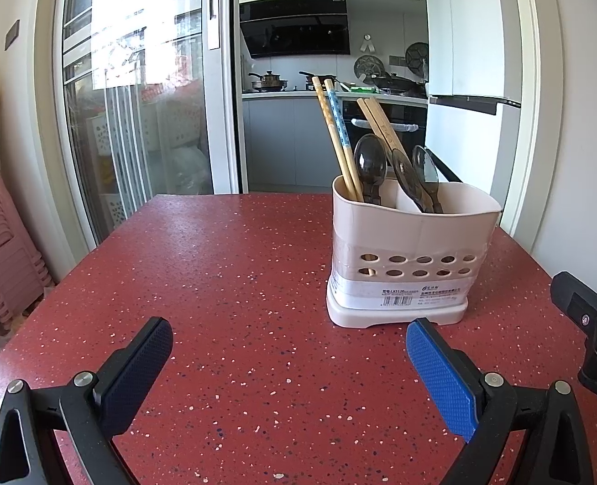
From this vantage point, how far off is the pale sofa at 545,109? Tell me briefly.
The camera can't see the pale sofa from here.
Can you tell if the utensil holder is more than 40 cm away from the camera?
no
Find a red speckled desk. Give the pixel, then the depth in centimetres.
218,273, 34.5 cm
